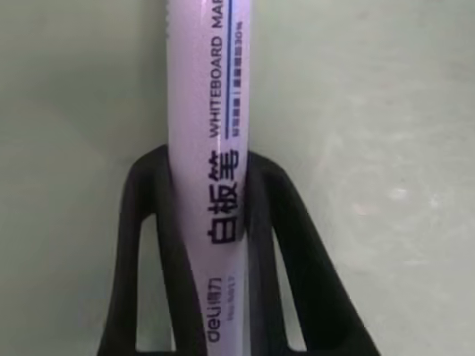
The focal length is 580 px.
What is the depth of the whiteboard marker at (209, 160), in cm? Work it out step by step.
Actual size ≈ 1.4 cm
Edge pixels: (169, 161), (247, 160)
Size in pixels = √((247 - 169)² + (161 - 160)²) = 78 px
Distance from the camera = focal length × actual size / size in pixels = 580 × 1.4 / 78 = 10.4 cm
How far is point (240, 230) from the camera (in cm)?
10.5
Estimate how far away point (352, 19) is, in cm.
11.3
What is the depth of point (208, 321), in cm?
10.8
